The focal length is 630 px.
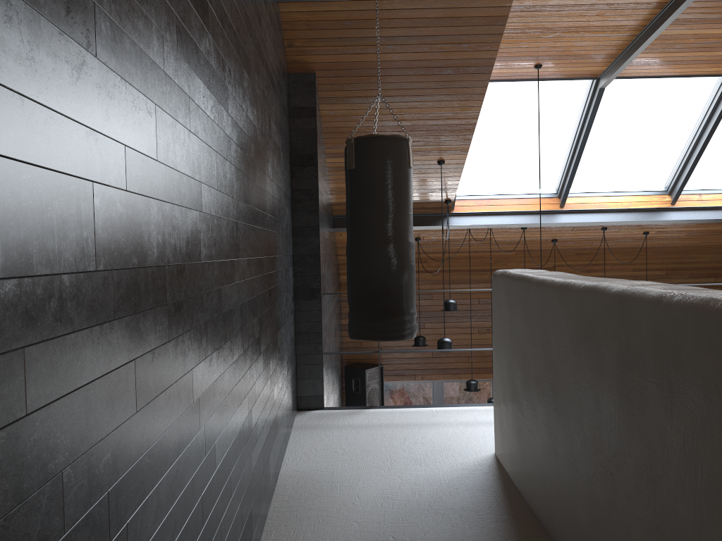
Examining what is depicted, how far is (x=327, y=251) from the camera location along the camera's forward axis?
5.95 m

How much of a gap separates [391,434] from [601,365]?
2399 mm

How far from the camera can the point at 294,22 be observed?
433cm

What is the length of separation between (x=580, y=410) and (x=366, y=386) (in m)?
6.76

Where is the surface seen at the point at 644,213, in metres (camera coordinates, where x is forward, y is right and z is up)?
(7.34, 3.33, 0.65)

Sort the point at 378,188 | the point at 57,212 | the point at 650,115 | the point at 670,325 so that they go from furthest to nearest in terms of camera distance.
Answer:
the point at 650,115, the point at 378,188, the point at 670,325, the point at 57,212

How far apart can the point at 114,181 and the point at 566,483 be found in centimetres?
206

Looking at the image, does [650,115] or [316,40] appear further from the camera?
[650,115]

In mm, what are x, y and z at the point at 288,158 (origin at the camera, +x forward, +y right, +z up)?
(4605, -537, 814)

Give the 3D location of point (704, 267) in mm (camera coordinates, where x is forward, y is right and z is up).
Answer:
(9256, 5088, 28)

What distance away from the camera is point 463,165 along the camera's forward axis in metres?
6.27

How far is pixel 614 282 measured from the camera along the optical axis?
209 centimetres

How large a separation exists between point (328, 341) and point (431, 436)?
1.89 metres

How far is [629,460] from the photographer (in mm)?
1827

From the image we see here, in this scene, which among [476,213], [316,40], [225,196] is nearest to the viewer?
[225,196]

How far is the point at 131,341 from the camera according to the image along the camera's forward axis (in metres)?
1.13

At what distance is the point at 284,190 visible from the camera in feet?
14.0

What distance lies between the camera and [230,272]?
213 cm

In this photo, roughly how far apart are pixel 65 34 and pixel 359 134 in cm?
489

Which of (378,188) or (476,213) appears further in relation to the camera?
(476,213)

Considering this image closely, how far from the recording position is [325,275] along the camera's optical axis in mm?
5499

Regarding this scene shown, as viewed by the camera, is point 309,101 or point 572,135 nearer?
point 309,101

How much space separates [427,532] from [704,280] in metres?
8.40
